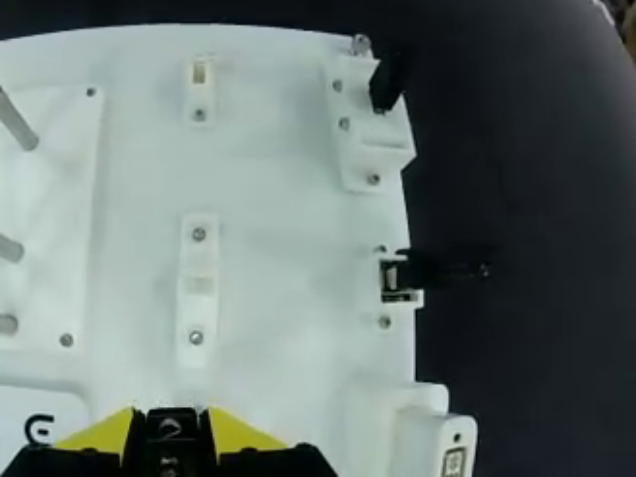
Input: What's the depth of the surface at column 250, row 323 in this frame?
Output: Approx. 6.2 in.
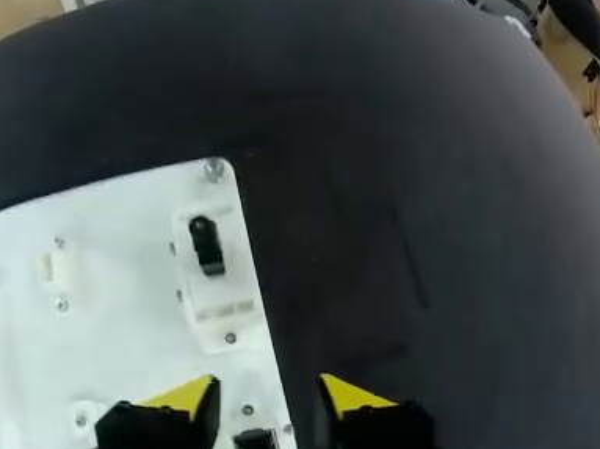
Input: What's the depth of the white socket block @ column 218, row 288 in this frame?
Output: Approx. 4.8 in.
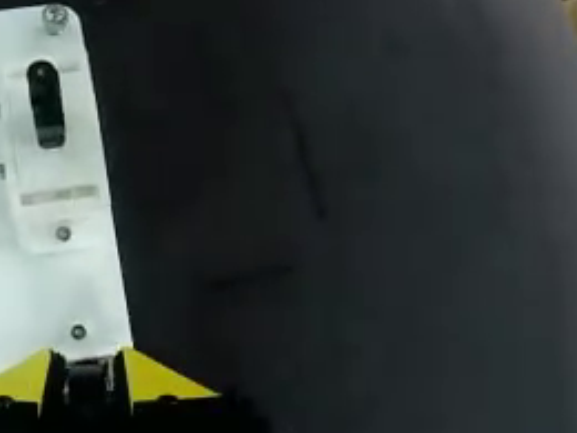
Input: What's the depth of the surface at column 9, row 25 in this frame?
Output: Approx. 5.5 in.
